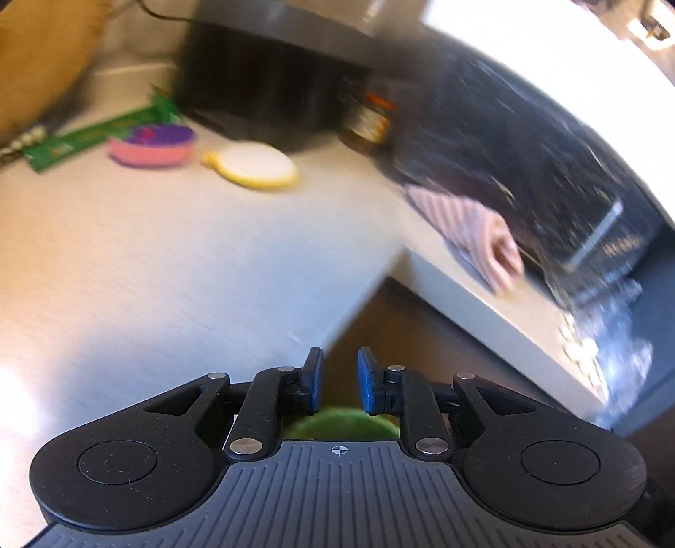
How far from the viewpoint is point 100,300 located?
0.557 ft

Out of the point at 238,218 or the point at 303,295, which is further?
the point at 238,218

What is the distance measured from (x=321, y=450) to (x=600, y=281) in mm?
594

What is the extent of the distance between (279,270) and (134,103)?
0.468m

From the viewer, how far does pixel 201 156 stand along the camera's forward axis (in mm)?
352

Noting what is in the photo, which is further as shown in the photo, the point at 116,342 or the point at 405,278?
the point at 405,278

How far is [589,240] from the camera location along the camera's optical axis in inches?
15.53

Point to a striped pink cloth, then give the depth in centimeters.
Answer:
(464, 227), 41.4 centimeters

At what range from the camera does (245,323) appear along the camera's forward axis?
0.211m

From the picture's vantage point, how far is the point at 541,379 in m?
0.378

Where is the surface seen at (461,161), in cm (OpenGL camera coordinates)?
(19.1, 18.4, -43.9)

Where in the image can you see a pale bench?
(148, 261)

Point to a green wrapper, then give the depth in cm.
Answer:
(93, 134), 28.6 cm

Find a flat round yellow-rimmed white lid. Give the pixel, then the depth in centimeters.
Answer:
(253, 164), 35.2 centimeters

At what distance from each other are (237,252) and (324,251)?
0.280 feet

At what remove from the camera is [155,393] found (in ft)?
0.487

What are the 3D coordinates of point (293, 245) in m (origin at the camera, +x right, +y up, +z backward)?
(-0.042, 0.032, -0.293)

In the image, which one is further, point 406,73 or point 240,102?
point 406,73

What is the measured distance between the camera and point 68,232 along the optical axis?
0.191 metres

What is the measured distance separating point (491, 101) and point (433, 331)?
0.352 meters

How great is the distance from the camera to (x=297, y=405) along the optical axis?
0.312 ft
